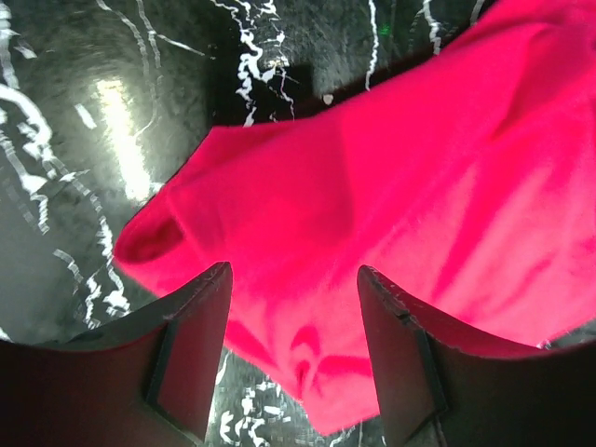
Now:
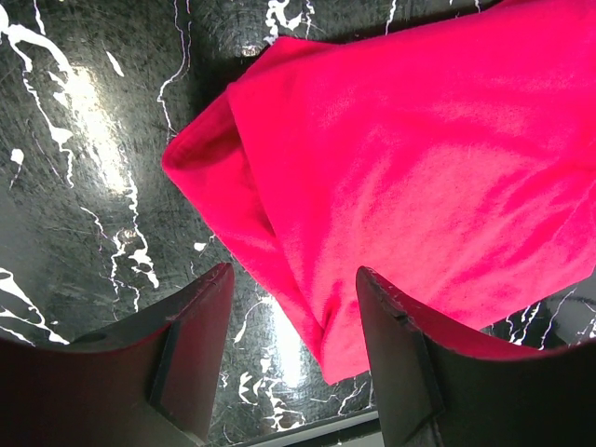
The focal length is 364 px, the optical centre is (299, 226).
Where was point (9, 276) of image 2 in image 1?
out of view
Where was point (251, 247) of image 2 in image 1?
hidden
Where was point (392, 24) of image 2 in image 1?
[373, 75]
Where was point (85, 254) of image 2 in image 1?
[59, 296]
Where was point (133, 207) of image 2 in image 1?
[106, 253]
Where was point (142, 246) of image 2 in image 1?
[116, 288]
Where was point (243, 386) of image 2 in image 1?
[225, 425]
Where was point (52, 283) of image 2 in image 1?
[28, 322]
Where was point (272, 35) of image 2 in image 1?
[245, 87]
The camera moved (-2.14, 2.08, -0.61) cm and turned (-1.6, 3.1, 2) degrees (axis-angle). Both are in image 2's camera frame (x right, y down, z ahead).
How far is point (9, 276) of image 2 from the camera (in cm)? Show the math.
Same point in image 1: out of view, so can't triangulate
Estimated depth ≈ 18.1 cm
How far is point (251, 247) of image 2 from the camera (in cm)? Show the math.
Same point in image 1: hidden, so can't triangulate
Estimated depth ≈ 19.1 cm
